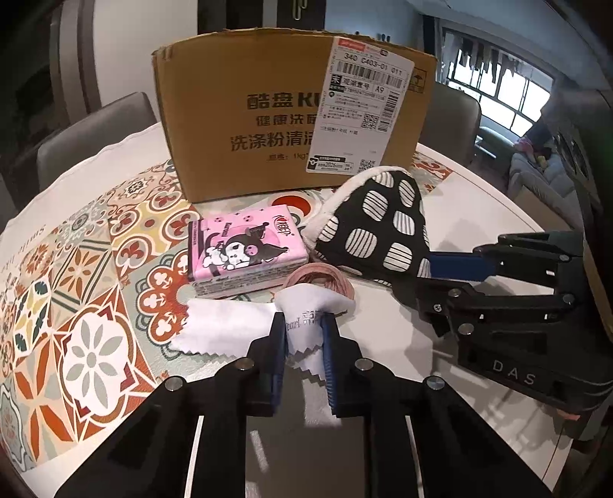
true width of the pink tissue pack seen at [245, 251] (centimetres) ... 6.7
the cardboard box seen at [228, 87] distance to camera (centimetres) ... 12.7
